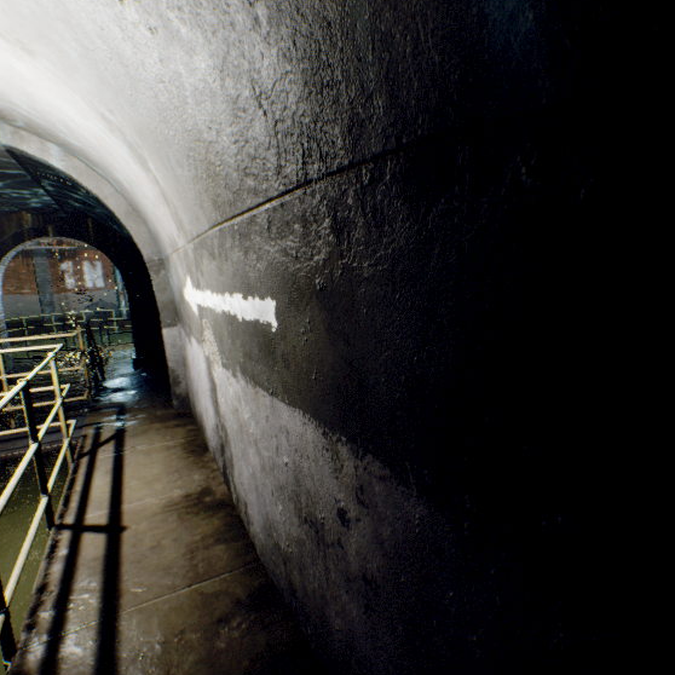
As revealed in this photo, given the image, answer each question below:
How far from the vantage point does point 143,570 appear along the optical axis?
259 centimetres

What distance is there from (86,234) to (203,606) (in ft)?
38.0

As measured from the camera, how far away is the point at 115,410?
587cm

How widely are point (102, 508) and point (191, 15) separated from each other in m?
3.64

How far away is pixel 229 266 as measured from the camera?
2.20 metres

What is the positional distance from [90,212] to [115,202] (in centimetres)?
558

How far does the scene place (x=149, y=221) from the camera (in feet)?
15.7

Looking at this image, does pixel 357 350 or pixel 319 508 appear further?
pixel 319 508

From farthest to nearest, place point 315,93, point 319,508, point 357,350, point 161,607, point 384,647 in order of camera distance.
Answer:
point 161,607 > point 319,508 > point 384,647 > point 357,350 > point 315,93

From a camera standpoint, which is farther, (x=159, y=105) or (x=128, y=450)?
(x=128, y=450)

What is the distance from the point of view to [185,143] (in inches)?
77.2

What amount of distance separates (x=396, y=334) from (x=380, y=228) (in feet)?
0.98

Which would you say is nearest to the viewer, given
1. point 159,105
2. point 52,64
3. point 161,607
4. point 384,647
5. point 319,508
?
point 384,647

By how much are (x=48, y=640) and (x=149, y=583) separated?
1.80 ft

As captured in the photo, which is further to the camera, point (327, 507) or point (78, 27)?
point (78, 27)

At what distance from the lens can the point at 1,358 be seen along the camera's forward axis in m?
5.18

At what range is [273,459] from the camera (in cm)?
215

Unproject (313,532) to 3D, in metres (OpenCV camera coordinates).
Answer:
(-0.12, 0.93, 1.82)

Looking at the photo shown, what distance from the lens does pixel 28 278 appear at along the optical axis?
21.5m

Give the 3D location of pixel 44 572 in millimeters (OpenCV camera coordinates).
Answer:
(-2034, 1630, 2581)

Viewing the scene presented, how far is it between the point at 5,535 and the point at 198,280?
4226 mm

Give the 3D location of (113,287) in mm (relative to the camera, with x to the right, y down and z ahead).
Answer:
(-14178, -3140, 24177)

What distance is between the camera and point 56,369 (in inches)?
157
